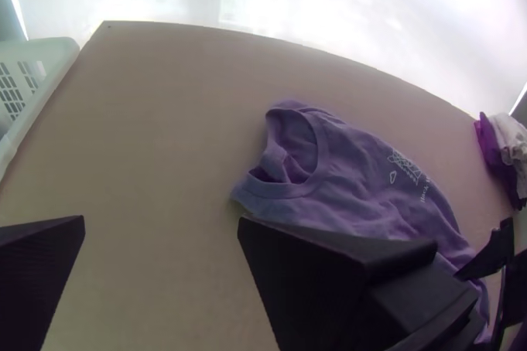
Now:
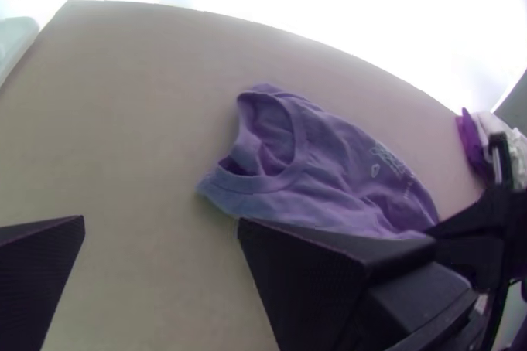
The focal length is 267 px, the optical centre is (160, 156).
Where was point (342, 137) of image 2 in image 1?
[361, 147]
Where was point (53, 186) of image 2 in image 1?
[99, 194]
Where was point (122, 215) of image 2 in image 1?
[163, 219]
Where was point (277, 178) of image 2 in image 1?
[301, 185]
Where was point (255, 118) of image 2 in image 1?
[282, 132]
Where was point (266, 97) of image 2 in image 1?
[292, 113]
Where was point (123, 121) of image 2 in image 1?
[162, 136]
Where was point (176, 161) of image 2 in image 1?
[211, 172]
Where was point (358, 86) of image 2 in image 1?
[379, 97]
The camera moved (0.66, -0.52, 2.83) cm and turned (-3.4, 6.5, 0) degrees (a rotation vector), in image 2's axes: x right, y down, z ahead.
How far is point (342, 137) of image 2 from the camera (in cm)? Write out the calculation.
Match in image 1: (361, 147)
Lens distortion: too large to triangulate
Depth by eye ≈ 23.3 cm
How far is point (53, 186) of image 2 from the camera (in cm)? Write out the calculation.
Match in image 1: (99, 194)
Lens distortion: too large to triangulate
Depth by eye ≈ 23.9 cm
